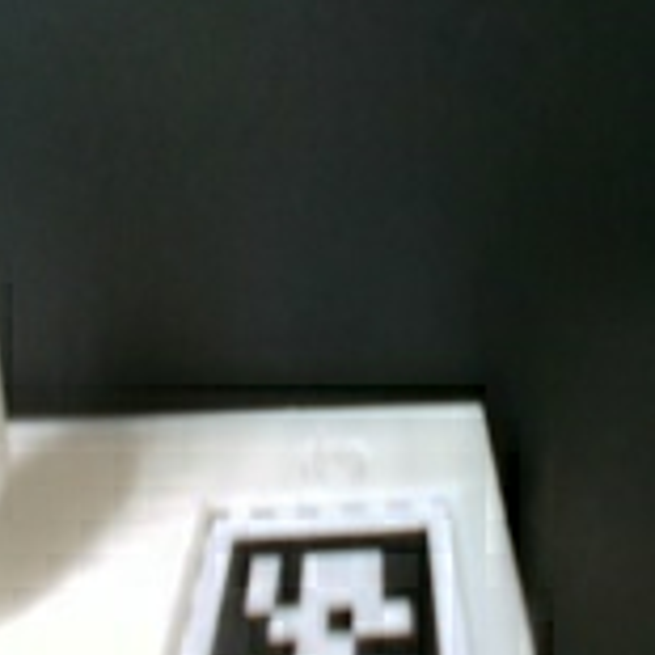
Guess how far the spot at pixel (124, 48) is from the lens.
about 3.2 inches

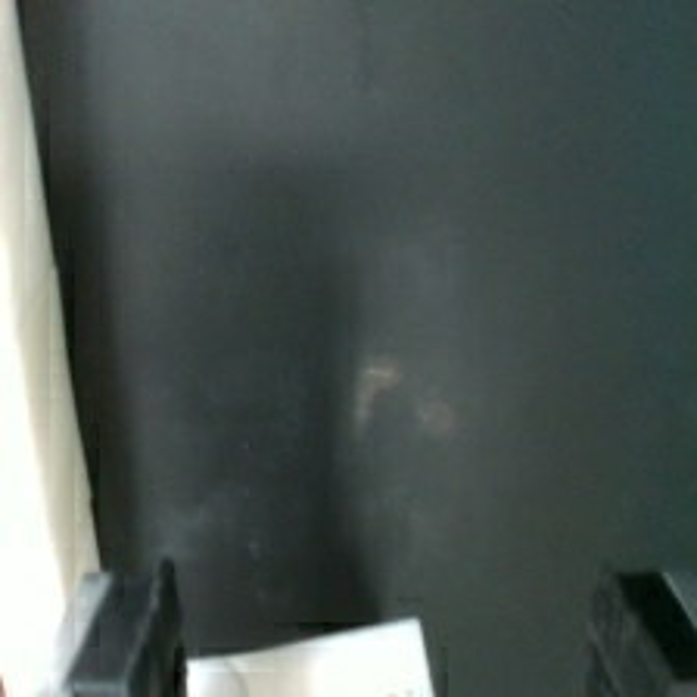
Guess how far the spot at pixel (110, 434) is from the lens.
about 6.6 inches

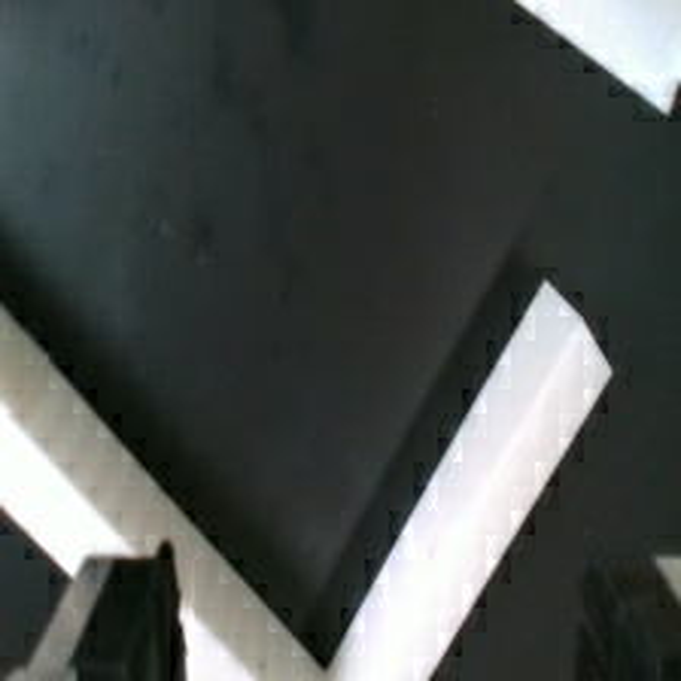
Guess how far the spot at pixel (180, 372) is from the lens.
about 8.1 inches

